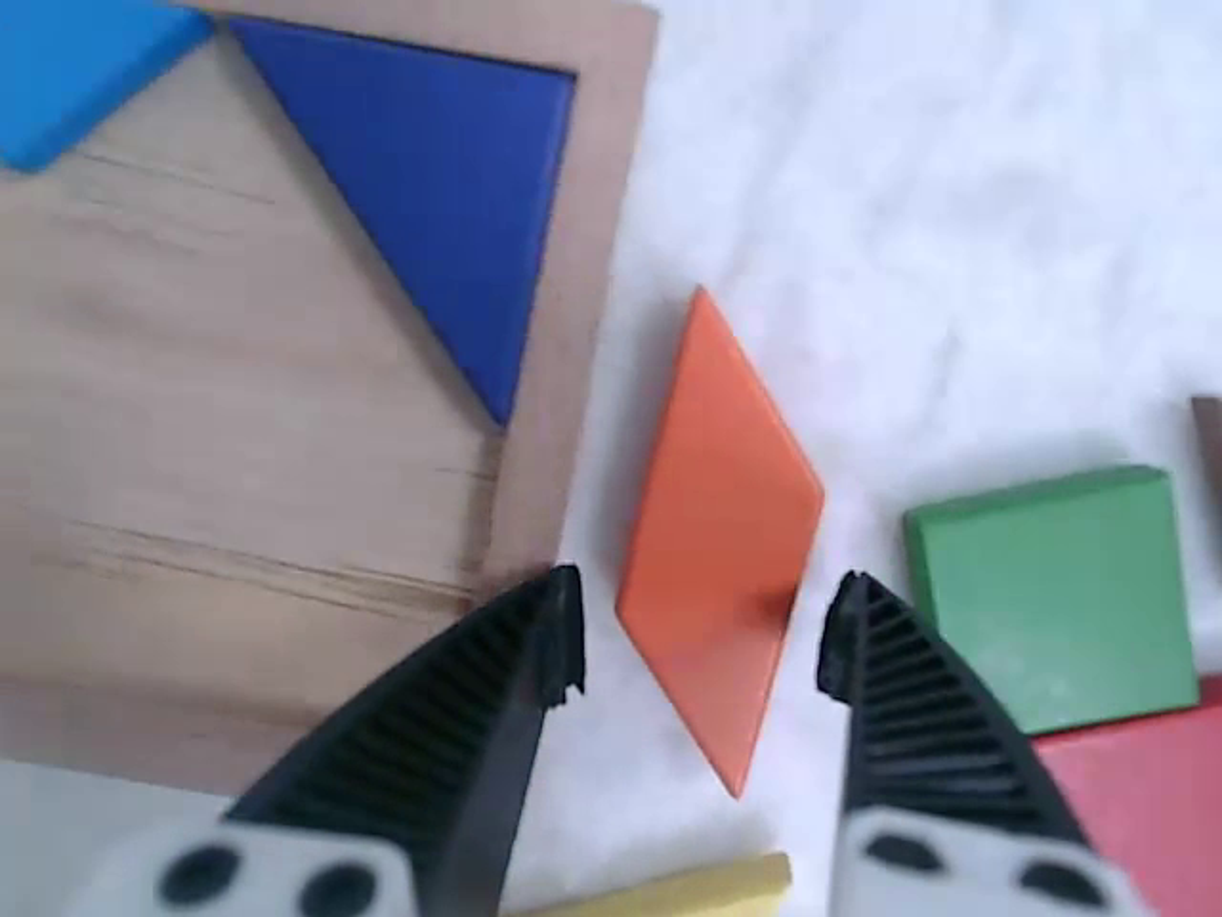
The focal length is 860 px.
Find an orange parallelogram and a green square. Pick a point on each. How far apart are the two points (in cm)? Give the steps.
Orange parallelogram: pixel (732, 501), depth ≈ 11.9 cm
Green square: pixel (1051, 581), depth ≈ 11.8 cm
Difference across the image ≈ 4.5 cm
Depth difference = 11.9 - 11.8 = 0.1 cm
Distance = √(difference across the image² + depth difference²) = √(4.5² + 0.1²) = 4.5 cm
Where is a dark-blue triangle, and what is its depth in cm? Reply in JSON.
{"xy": [440, 144], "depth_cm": 11.0}
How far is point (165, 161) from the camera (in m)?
0.117
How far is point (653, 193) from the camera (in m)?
0.119
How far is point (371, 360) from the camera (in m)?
0.121
